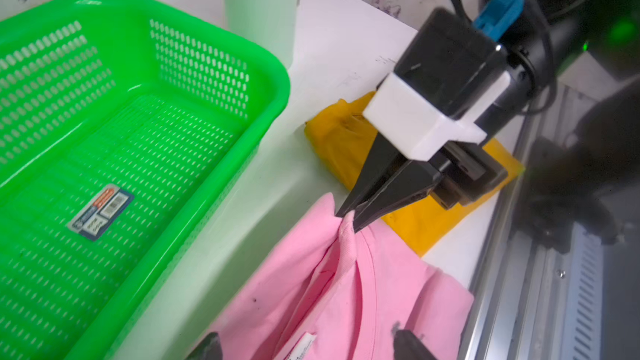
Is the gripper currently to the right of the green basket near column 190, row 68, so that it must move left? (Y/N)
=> Y
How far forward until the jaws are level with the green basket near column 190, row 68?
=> 28.5 centimetres forward.
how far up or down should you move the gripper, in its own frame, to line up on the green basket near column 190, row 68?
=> Move 8.5 centimetres up.
